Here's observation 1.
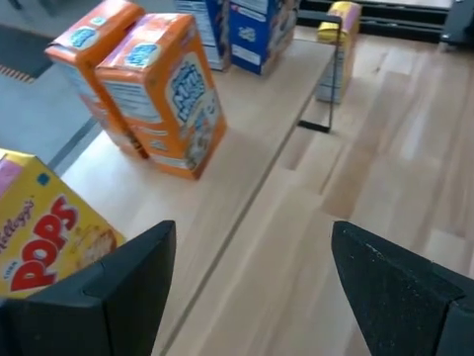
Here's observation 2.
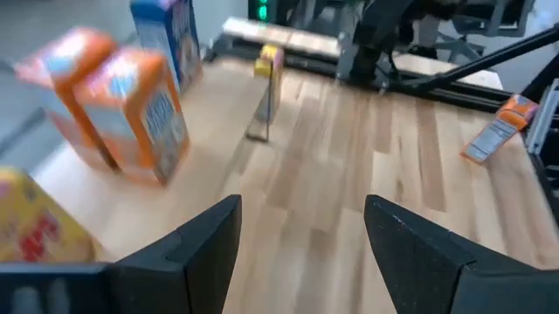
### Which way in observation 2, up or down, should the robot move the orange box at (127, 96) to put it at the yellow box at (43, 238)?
down

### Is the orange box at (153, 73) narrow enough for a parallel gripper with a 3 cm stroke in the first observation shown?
no

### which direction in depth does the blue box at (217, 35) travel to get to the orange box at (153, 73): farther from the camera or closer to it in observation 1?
closer

